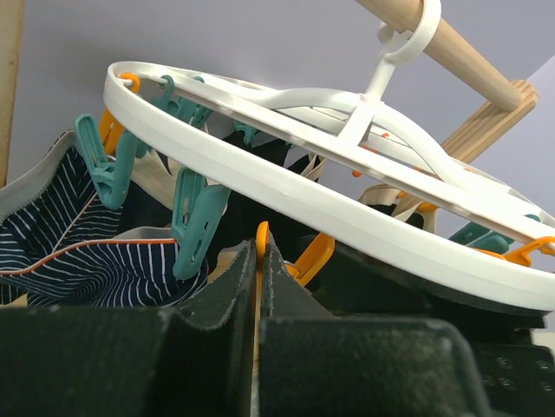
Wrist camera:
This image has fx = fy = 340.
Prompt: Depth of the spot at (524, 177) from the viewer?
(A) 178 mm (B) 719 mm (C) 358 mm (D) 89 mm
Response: B

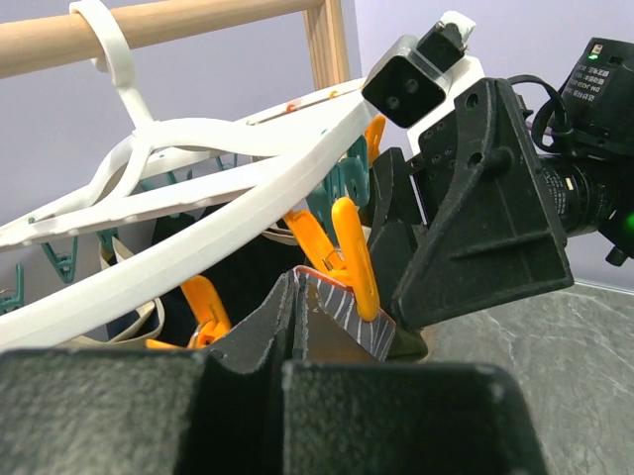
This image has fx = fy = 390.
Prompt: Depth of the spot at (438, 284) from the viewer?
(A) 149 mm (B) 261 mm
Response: A

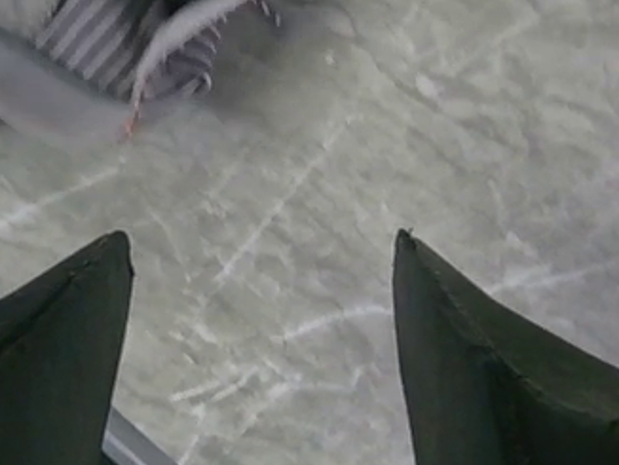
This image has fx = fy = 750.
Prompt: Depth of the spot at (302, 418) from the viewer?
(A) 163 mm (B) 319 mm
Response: B

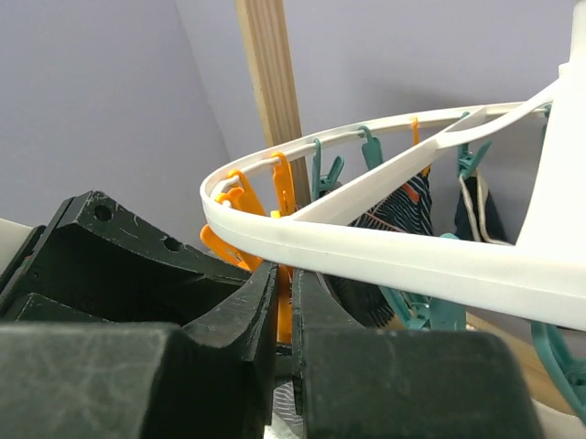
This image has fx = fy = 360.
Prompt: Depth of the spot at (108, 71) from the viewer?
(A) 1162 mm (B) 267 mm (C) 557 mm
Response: C

